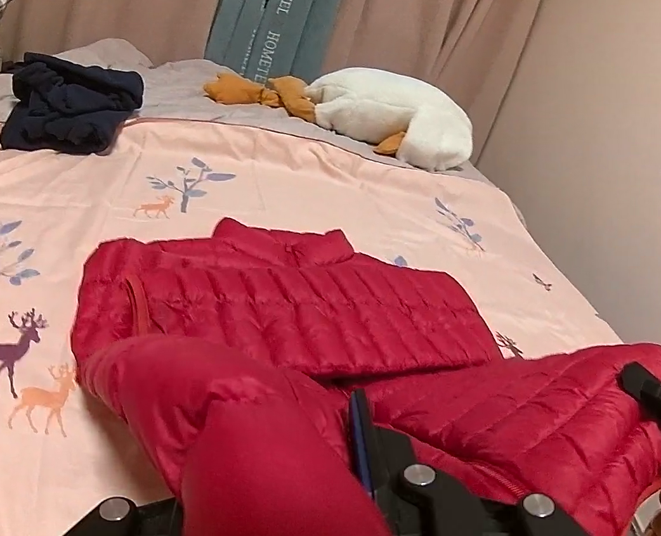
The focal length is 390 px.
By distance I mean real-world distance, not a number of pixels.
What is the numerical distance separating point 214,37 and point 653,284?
5.580 ft

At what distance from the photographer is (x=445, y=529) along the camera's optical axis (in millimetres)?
59

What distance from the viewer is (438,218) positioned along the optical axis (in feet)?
2.787

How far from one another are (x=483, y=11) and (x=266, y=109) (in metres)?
1.082

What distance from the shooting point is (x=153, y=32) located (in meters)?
1.164

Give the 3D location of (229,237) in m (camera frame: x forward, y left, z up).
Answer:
(0.476, 0.125, 0.039)

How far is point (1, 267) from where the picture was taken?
0.337 meters

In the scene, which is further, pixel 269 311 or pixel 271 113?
pixel 271 113

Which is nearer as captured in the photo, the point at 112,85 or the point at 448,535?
the point at 448,535

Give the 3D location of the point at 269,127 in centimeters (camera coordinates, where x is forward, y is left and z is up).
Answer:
(81.3, 13.2, 31.1)

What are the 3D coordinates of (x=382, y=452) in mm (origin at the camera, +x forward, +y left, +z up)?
(88, -13, -45)

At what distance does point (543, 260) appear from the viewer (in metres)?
0.854

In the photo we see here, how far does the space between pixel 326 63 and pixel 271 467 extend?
5.143 feet

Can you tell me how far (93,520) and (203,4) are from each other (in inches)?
60.09

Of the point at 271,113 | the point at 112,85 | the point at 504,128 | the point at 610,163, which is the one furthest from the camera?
the point at 504,128

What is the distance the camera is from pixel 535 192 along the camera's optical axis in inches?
55.39

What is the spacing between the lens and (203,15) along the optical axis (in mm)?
1153

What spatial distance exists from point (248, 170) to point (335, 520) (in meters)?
0.755

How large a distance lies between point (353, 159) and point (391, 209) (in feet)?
0.508

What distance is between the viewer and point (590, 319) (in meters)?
0.693

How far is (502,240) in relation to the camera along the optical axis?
874mm

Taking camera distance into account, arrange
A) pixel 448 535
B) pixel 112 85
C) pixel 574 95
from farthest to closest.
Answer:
pixel 574 95, pixel 112 85, pixel 448 535

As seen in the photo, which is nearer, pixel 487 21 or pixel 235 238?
pixel 235 238
